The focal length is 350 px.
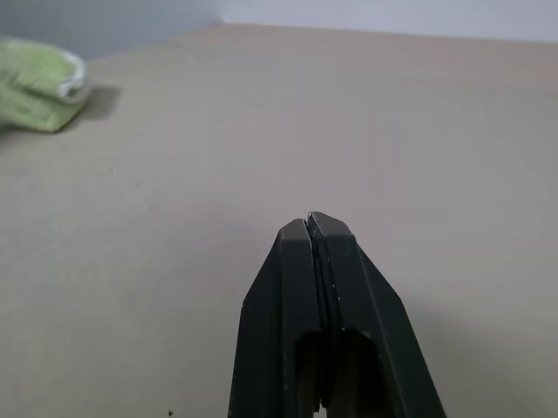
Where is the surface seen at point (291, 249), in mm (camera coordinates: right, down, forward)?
(3, 9, 74)

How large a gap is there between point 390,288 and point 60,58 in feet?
1.361

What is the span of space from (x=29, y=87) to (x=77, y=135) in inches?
2.44

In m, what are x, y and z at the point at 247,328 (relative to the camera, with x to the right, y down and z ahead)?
(-0.006, 0.021, 0.060)

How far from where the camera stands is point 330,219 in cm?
8.8

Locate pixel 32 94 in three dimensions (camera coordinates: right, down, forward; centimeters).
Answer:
(-24.6, -11.4, 33.8)

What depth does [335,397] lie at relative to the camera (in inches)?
2.55

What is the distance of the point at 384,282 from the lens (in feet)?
0.222

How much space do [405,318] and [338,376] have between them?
0.016 meters

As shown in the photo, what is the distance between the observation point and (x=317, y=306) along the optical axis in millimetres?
62

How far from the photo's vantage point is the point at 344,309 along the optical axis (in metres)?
0.061

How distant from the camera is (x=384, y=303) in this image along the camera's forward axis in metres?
0.064

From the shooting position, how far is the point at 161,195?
0.240 m

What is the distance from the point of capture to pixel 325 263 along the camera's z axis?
70mm

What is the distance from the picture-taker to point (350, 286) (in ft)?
0.213
